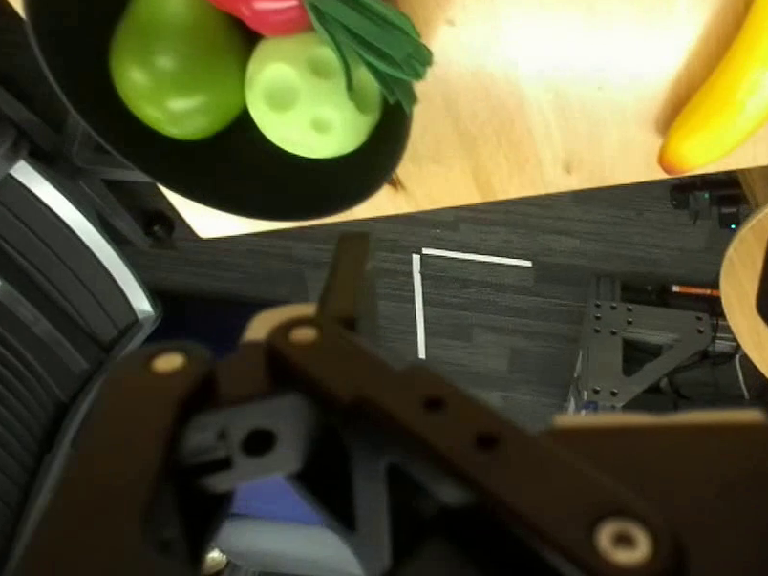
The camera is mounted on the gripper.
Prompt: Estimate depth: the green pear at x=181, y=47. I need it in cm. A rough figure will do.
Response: The range from the camera to the green pear at x=181, y=47 is 31 cm.

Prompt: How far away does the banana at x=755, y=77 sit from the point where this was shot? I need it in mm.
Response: The z-distance from the camera to the banana at x=755, y=77 is 303 mm.

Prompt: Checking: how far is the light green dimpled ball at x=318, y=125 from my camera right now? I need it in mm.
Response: Looking through the camera, the light green dimpled ball at x=318, y=125 is about 313 mm away.

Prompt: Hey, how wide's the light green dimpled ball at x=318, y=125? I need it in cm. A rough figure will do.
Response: The span of the light green dimpled ball at x=318, y=125 from edge to edge is 6 cm.

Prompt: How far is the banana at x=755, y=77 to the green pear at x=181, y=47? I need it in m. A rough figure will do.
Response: The 3D distance between the banana at x=755, y=77 and the green pear at x=181, y=47 comes to 0.25 m.

